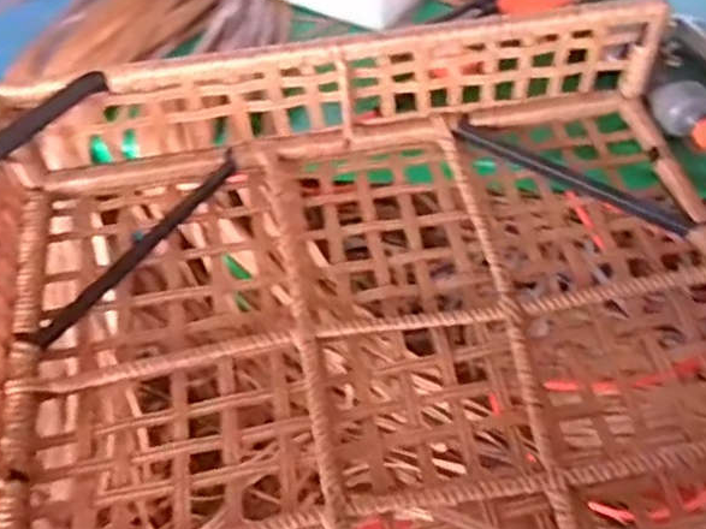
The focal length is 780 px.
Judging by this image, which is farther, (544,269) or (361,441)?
(544,269)

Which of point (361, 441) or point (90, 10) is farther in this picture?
point (90, 10)

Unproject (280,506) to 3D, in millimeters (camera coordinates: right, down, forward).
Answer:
(-52, 179, 579)

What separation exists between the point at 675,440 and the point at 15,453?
1.659 feet

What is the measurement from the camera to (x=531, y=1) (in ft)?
3.07

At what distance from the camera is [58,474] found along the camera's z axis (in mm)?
601

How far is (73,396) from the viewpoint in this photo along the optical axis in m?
0.64

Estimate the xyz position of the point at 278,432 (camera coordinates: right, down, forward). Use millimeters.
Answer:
(-58, 133, 620)

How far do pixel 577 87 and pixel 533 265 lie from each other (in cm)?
23.1

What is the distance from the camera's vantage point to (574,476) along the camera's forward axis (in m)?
0.57

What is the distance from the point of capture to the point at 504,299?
0.67 metres

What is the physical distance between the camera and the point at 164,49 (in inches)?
42.30

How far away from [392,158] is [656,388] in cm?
33.9

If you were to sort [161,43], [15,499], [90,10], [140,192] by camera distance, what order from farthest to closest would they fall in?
[90,10] > [161,43] > [140,192] > [15,499]

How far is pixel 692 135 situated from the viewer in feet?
2.56

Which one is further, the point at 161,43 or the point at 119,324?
the point at 161,43

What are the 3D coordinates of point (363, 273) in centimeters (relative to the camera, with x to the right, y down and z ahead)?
(1.1, 0.8, 70.8)

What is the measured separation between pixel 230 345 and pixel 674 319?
383 mm

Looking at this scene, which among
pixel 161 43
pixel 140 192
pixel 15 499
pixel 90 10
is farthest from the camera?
pixel 90 10

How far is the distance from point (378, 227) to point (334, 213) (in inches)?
1.81

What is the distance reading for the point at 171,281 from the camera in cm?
73.3

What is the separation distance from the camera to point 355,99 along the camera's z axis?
30.44 inches

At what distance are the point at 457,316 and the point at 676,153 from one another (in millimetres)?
333
